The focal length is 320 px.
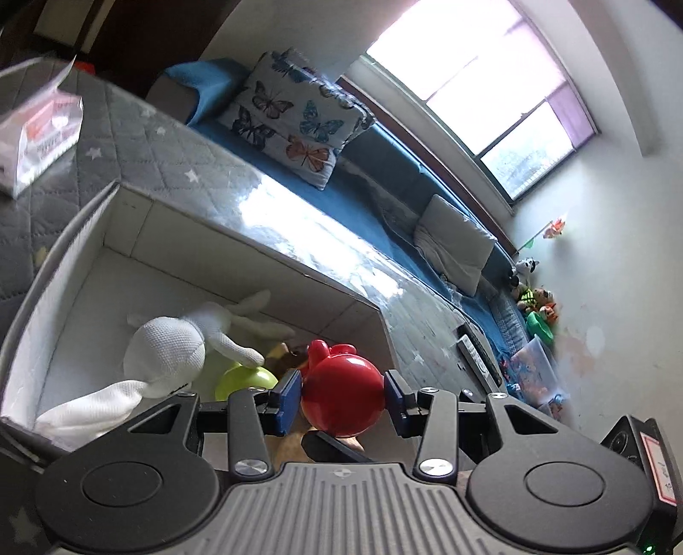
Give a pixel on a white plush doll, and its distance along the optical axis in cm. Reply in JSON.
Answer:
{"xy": [166, 345], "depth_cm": 16.6}

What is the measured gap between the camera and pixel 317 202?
132.4cm

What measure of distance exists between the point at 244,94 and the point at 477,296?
1936 millimetres

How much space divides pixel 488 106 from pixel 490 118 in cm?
11.9

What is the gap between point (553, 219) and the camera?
7.421 ft

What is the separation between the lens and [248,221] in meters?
0.377

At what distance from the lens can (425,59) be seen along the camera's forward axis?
191.2 centimetres

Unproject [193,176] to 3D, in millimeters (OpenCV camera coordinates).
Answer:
(-192, -157, 350)

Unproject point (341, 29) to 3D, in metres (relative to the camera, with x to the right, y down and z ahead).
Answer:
(-0.017, -1.461, 1.246)

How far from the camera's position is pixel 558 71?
69.30 inches

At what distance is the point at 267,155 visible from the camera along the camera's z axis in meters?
1.272

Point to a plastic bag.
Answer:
(42, 136)

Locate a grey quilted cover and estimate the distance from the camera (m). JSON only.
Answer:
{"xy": [170, 162], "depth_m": 0.334}

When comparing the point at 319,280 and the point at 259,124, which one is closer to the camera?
the point at 319,280

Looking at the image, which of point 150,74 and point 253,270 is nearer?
point 253,270

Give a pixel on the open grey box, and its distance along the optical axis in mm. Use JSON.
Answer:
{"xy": [256, 248], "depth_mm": 249}

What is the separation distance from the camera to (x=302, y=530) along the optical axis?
0.142ft

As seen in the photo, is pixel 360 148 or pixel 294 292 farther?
pixel 360 148

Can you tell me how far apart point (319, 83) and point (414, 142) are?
0.923 metres

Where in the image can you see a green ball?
(243, 379)

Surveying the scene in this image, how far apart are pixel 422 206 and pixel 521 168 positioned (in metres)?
1.527

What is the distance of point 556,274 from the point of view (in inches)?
81.11
